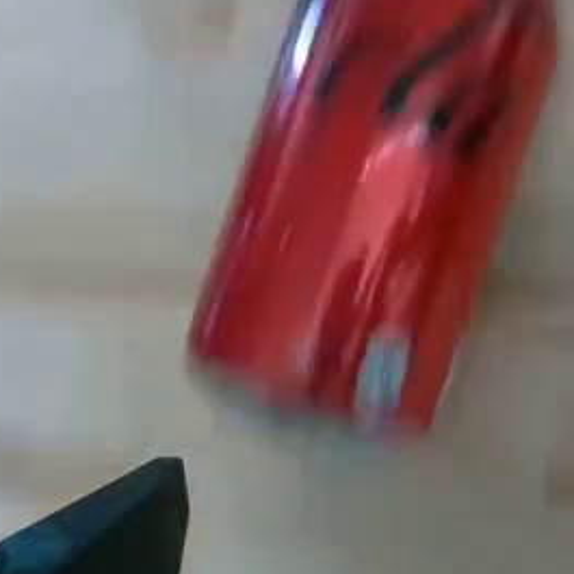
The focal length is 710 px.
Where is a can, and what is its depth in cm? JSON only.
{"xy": [382, 209], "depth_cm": 15.1}
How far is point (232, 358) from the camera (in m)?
0.16
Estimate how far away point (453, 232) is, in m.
0.16
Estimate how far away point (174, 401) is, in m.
0.24
